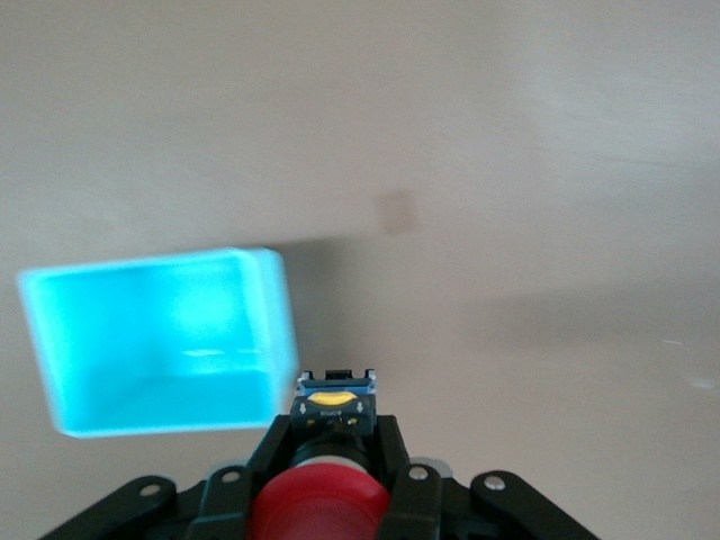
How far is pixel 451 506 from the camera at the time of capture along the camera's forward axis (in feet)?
0.358

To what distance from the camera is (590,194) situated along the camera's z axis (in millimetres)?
285

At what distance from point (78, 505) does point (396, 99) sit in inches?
16.49

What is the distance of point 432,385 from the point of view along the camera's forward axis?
12.58 inches

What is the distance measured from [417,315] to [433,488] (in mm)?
204

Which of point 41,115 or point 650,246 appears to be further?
point 41,115

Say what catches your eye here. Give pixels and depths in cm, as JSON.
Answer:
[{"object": "cyan box", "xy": [159, 343], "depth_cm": 33.4}, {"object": "red button", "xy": [316, 507], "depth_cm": 10.6}]

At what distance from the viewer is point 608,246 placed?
290 millimetres

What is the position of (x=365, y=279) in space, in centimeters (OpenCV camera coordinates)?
(0.1, 0.3, 31.1)

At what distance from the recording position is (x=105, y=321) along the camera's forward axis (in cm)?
31.5

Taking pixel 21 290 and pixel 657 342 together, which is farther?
pixel 21 290

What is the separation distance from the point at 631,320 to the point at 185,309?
1.049ft

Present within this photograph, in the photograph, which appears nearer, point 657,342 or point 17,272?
point 657,342

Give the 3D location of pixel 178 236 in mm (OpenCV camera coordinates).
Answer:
(-136, -28, 318)

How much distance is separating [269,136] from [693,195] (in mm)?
282

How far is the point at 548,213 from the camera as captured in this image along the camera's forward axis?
0.952 feet

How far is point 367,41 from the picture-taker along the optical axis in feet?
0.926

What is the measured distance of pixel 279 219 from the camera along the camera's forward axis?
30.9 centimetres
